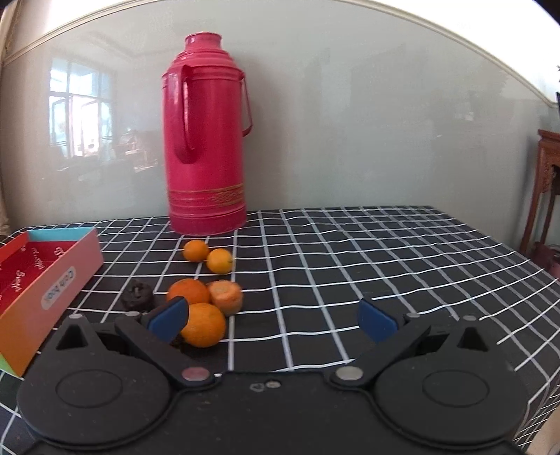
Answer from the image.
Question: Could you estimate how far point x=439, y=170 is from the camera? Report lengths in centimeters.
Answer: 59.5 centimeters

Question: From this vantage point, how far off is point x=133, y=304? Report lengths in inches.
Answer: 9.0 inches

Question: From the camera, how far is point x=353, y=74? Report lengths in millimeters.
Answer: 488 millimeters

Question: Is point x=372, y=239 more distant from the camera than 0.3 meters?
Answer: yes

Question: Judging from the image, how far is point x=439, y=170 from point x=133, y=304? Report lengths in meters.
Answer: 0.745 meters

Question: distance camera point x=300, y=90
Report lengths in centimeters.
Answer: 49.2 centimeters

